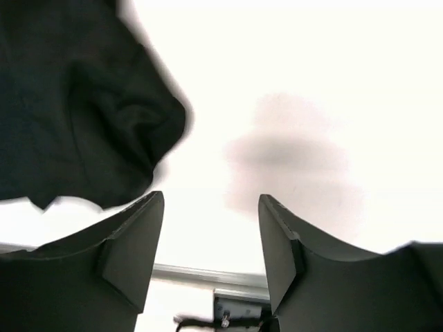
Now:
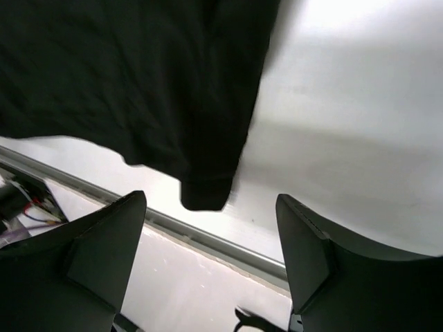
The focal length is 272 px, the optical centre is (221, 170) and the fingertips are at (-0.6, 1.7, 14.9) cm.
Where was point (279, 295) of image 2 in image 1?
[204, 291]
